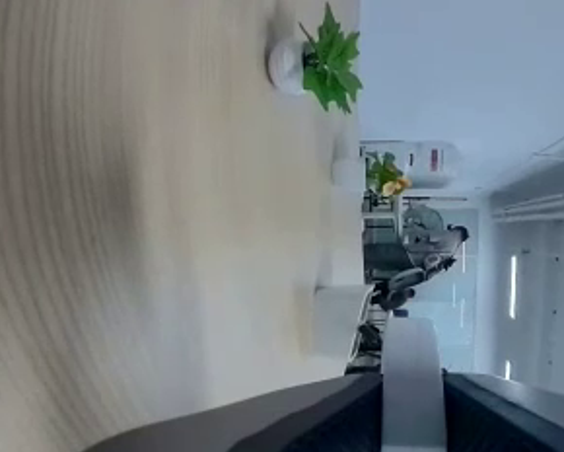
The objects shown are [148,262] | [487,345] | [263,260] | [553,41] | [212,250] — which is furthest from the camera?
[487,345]

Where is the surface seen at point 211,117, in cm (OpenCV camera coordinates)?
(-6.1, -8.6, 25.0)

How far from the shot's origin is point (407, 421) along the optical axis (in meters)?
0.082

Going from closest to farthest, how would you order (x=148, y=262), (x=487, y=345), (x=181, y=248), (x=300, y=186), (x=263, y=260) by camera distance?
(x=148, y=262), (x=181, y=248), (x=263, y=260), (x=300, y=186), (x=487, y=345)

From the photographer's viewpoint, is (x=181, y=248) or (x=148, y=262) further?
(x=181, y=248)

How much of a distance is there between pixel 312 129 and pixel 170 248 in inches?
12.54

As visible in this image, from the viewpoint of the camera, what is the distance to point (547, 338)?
12.434 feet

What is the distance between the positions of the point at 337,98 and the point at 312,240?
0.243 meters

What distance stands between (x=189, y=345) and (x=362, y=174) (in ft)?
1.391

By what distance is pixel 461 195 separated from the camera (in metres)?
4.823

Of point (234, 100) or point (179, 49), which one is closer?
point (179, 49)

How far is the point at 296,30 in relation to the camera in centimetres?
37.6

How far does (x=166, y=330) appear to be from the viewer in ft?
0.693

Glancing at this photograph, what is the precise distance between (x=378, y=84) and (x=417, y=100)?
0.304m

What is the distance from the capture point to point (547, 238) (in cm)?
389.7

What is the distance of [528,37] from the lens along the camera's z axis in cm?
74.2

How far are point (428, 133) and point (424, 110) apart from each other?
484 mm

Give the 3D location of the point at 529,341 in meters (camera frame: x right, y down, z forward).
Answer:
(4.576, 2.407, 4.045)

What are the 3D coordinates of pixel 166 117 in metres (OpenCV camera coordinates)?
(-0.082, -0.071, 0.207)

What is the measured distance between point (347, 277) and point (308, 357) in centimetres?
27.9

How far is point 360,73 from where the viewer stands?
134.1 cm

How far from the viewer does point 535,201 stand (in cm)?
316.2

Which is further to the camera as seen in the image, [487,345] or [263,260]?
[487,345]
